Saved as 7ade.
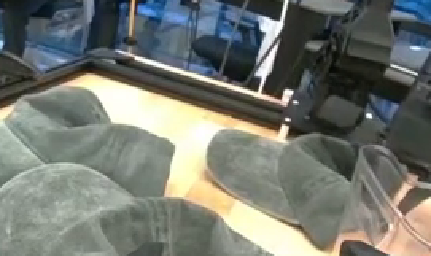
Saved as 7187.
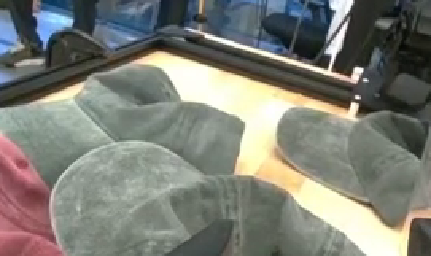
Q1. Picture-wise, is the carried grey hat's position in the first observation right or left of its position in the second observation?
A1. left

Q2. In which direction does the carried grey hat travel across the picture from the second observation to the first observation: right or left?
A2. left

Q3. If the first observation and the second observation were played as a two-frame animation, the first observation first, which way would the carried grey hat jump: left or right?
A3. right

